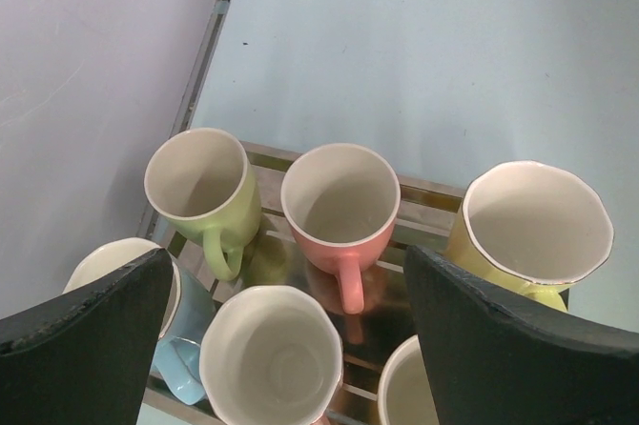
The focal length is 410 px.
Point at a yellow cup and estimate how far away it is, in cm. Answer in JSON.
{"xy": [529, 242], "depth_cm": 30.0}
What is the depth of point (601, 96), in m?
0.405
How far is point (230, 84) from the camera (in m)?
0.488
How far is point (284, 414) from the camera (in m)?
0.291
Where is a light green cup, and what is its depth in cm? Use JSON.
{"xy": [201, 188], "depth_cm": 37.4}
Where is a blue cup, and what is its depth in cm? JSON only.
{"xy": [190, 305], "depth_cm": 26.6}
